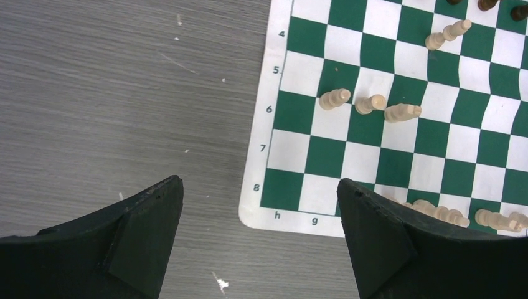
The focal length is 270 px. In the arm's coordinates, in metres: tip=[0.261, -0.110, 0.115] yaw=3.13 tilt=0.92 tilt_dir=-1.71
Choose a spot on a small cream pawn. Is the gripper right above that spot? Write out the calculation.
Small cream pawn: pixel (334, 98)
Where the gripper would land: (243, 174)
Error right in the picture: about 0.075 m
Error up in the picture: about 0.066 m
Picture right, in the arm's axes = (cos(yaw), sin(yaw)) = (cos(3.13), sin(3.13)) = (-1.000, 0.012)
Picture up, in the arm's axes = (-sin(yaw), cos(yaw)) = (-0.012, -1.000)
Move = error right * picture right + error up * picture up = 0.075 * (-1.000, 0.012) + 0.066 * (-0.012, -1.000) = (-0.076, -0.065) m
Target = tip + move = (0.261, -0.110) + (-0.076, -0.065) = (0.185, -0.175) m
Distance to move = sqrt((-0.076)^2 + (-0.065)^2) = 0.100 m
Lined up (within 0.02 m)? 0.100 >= 0.02, so no
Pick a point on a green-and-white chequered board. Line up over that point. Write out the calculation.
Green-and-white chequered board: pixel (446, 158)
Where the gripper would land: (243, 174)
Error right in the picture: about 0.211 m
Error up in the picture: about 0.014 m
Picture right, in the arm's axes = (cos(yaw), sin(yaw)) = (cos(3.13), sin(3.13)) = (-1.000, 0.012)
Picture up, in the arm's axes = (-sin(yaw), cos(yaw)) = (-0.012, -1.000)
Move = error right * picture right + error up * picture up = 0.211 * (-1.000, 0.012) + 0.014 * (-0.012, -1.000) = (-0.211, -0.011) m
Target = tip + move = (0.261, -0.110) + (-0.211, -0.011) = (0.050, -0.121) m
Distance to move = sqrt((-0.211)^2 + (-0.011)^2) = 0.211 m
Lined up already (within 0.02 m)? 0.211 >= 0.02, so no
